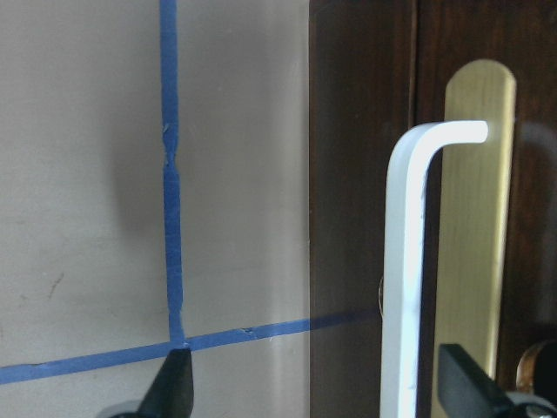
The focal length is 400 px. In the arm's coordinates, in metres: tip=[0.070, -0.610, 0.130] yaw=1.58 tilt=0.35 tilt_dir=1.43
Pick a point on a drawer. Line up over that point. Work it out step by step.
Drawer: at (530, 131)
Spot straight below the gripper: (236, 266)
Offset right in the image ≈ 0.058 m
Offset up in the image ≈ 0.086 m
Image right, in the arm's axes = (cos(yaw), sin(yaw)) = (cos(1.58), sin(1.58)) = (-0.009, 1.000)
Image up, in the arm's axes = (-sin(yaw), cos(yaw)) = (-1.000, -0.009)
Move = offset right × image right + offset up × image up = 0.058 × (-0.009, 1.000) + 0.086 × (-1.000, -0.009) = (-0.087, 0.057) m
Target = tip + move = (0.070, -0.610) + (-0.087, 0.057) = (-0.017, -0.553) m
Distance to move = √((-0.087)² + 0.057²) = 0.104 m
Lined up before moving (within 0.02 m)? 0.104 ≥ 0.02, so no
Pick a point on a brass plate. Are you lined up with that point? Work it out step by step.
Brass plate: at (479, 200)
Spot straight below the gripper: (236, 266)
Offset right in the image ≈ 0.051 m
Offset up in the image ≈ 0.064 m
Image right, in the arm's axes = (cos(yaw), sin(yaw)) = (cos(1.58), sin(1.58)) = (-0.009, 1.000)
Image up, in the arm's axes = (-sin(yaw), cos(yaw)) = (-1.000, -0.009)
Move = offset right × image right + offset up × image up = 0.051 × (-0.009, 1.000) + 0.064 × (-1.000, -0.009) = (-0.064, 0.050) m
Target = tip + move = (0.070, -0.610) + (-0.064, 0.050) = (0.006, -0.560) m
Distance to move = √((-0.064)² + 0.050²) = 0.081 m
Lined up (within 0.02 m)? 0.081 ≥ 0.02, so no
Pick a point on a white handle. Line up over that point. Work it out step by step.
White handle: at (405, 260)
Spot straight below the gripper: (236, 266)
Offset right in the image ≈ 0.023 m
Offset up in the image ≈ 0.044 m
Image right, in the arm's axes = (cos(yaw), sin(yaw)) = (cos(1.58), sin(1.58)) = (-0.009, 1.000)
Image up, in the arm's axes = (-sin(yaw), cos(yaw)) = (-1.000, -0.009)
Move = offset right × image right + offset up × image up = 0.023 × (-0.009, 1.000) + 0.044 × (-1.000, -0.009) = (-0.044, 0.023) m
Target = tip + move = (0.070, -0.610) + (-0.044, 0.023) = (0.026, -0.587) m
Distance to move = √((-0.044)² + 0.023²) = 0.050 m
Lined up before moving (within 0.02 m)? 0.050 ≥ 0.02, so no
